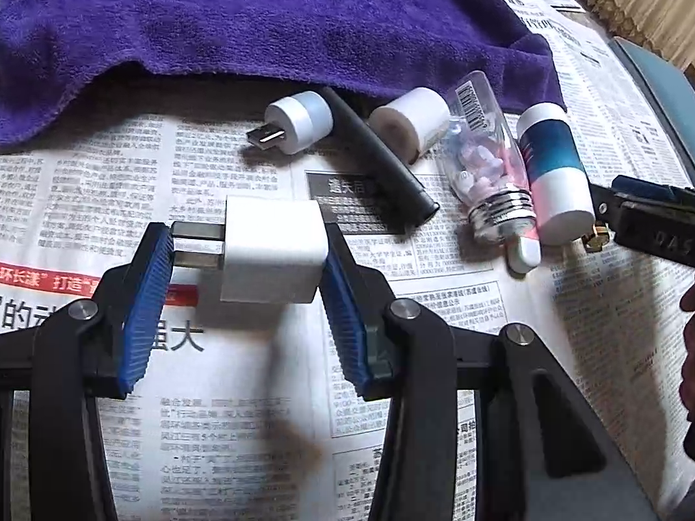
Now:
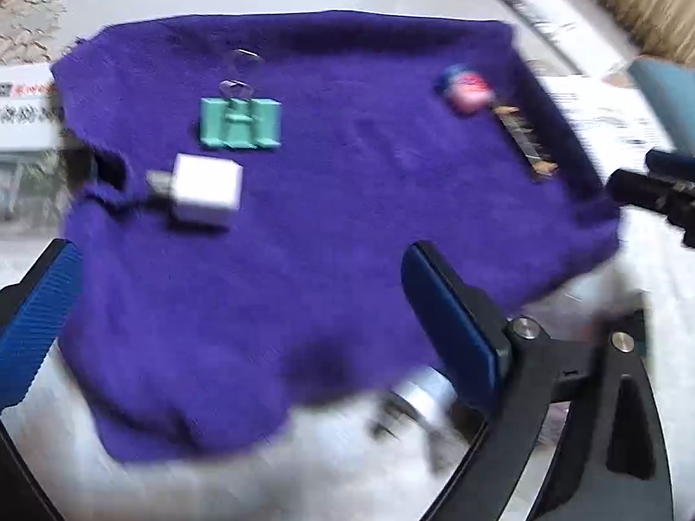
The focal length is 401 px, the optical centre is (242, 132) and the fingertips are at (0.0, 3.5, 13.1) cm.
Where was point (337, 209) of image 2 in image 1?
out of view
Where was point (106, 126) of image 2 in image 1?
out of view
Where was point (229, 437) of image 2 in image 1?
[87, 65]
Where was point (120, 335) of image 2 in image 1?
[30, 9]
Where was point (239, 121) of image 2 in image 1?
out of view
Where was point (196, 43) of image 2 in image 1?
out of view
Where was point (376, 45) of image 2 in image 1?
out of view
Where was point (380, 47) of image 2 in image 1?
out of view
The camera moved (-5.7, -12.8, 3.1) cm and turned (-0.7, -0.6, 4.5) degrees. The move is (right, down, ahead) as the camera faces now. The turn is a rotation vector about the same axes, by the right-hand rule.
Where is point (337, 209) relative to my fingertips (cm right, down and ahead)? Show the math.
In image 1: out of view, so can't triangulate
Depth ≈ 20.5 cm
Right of the camera ≈ 5.0 cm
Down from the camera ≈ 4.1 cm
From the fingertips = (right, down, depth) − fingertips = (5.0, 4.1, 20.5) − (0.0, 3.5, 13.1) = (5.0, 0.6, 7.4) cm
Between the fingers? no
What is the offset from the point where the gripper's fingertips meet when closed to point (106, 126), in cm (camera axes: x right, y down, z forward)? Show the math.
In image 1: out of view, so can't triangulate
Depth ≈ 18.6 cm
Right of the camera ≈ -6.6 cm
Down from the camera ≈ -0.3 cm
From the fingertips = (right, down, depth) − fingertips = (-6.6, -0.3, 18.6) − (0.0, 3.5, 13.1) = (-6.6, -3.8, 5.5) cm
Between the fingers? no
